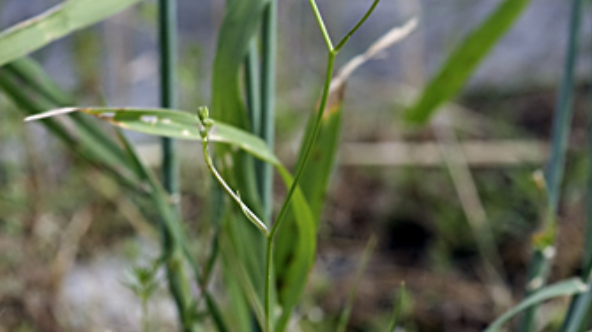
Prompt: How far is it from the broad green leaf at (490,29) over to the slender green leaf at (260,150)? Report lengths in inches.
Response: 4.7

